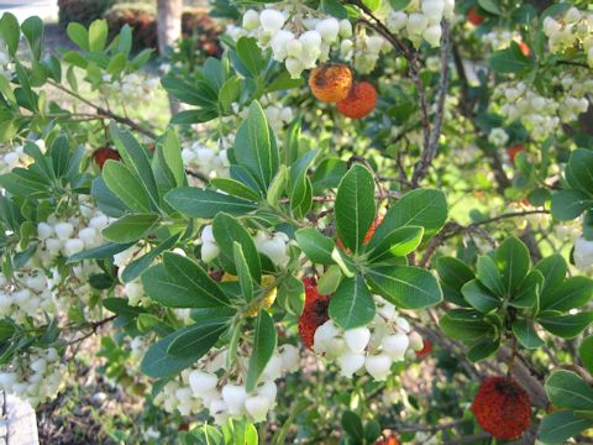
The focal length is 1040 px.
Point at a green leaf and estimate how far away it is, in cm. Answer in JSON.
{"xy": [206, 203], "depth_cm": 33.1}
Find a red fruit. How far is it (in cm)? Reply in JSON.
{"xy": [313, 312], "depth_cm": 34.2}
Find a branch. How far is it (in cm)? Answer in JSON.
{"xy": [437, 114], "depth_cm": 50.0}
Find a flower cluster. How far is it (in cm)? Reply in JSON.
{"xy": [226, 388], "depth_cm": 32.0}
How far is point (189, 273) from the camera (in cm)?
32.1
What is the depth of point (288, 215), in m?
0.338
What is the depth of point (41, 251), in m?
0.430
